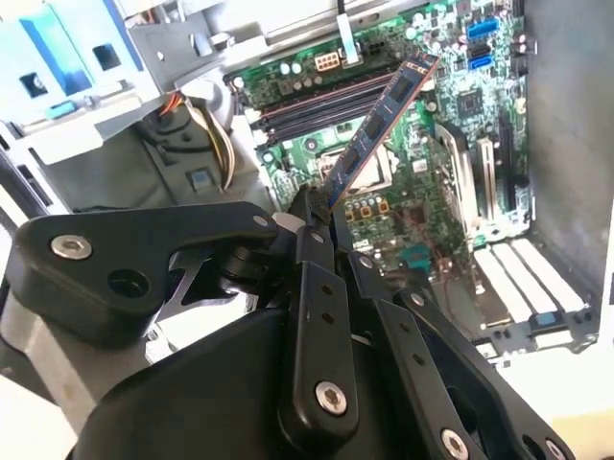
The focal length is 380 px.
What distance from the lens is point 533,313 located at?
1.044 ft

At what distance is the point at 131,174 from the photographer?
0.333m

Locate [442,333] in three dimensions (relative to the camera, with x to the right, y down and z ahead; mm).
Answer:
(37, 28, 103)

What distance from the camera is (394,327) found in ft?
0.289

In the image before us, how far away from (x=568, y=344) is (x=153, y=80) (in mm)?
342

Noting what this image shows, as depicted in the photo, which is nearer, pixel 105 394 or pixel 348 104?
pixel 105 394

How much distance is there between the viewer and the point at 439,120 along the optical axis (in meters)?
0.346

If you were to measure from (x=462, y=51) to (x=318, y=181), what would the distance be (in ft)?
0.557

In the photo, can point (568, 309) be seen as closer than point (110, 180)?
No

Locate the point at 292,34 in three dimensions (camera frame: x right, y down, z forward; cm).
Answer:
(-1.2, -16.9, 32.7)

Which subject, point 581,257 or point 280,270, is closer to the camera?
point 280,270

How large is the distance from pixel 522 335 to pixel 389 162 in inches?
7.38

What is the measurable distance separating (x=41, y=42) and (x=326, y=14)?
0.721ft

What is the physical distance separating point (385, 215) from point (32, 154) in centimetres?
30.3

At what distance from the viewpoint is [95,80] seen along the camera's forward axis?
18.8 cm

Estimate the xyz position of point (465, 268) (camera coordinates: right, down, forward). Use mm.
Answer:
(155, 38, 366)

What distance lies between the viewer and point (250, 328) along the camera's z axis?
3.05 inches

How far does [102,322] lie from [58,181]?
20.8 centimetres

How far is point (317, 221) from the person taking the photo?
5.67 inches

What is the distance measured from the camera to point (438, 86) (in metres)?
0.332

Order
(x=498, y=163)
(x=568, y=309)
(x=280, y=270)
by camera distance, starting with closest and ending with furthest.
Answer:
(x=280, y=270)
(x=568, y=309)
(x=498, y=163)

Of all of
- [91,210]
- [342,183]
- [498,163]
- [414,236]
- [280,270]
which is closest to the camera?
[280,270]

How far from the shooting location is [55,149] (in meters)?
0.217
